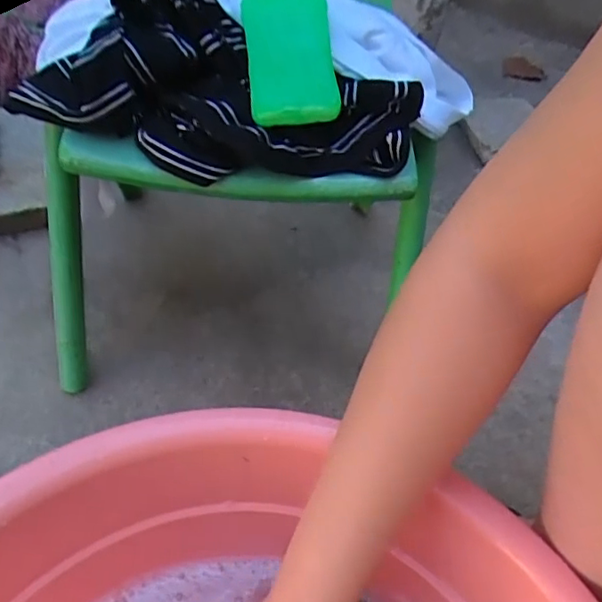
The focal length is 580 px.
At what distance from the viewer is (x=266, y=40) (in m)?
0.412

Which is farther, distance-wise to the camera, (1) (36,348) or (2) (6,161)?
(2) (6,161)

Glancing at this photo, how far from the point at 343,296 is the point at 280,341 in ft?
0.373

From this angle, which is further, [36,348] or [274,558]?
[36,348]

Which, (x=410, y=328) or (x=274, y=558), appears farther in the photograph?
(x=274, y=558)

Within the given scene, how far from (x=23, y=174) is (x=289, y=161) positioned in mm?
478

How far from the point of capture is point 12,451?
0.534 m

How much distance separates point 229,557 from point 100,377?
0.786 ft

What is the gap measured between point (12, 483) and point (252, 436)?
5.80 inches

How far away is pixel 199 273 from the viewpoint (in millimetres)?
720

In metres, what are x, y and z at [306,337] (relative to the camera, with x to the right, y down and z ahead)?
(0.007, 0.040, 0.648)

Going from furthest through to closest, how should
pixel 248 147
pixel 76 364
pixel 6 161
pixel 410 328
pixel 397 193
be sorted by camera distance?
pixel 6 161
pixel 76 364
pixel 397 193
pixel 248 147
pixel 410 328

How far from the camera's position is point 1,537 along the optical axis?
0.341 meters

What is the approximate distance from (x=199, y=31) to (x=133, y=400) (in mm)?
352

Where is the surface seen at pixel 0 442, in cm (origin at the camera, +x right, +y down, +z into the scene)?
(-27.5, 12.9, 54.0)

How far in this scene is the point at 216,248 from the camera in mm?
735

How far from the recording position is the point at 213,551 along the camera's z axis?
445 millimetres

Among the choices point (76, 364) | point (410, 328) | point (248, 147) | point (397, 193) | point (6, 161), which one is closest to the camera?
point (410, 328)

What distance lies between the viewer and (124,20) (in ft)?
1.359

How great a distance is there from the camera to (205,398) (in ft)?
1.943

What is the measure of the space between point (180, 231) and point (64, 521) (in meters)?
0.433

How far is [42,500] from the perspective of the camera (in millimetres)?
352

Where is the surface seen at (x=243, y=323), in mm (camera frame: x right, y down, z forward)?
(-65, 26, 662)
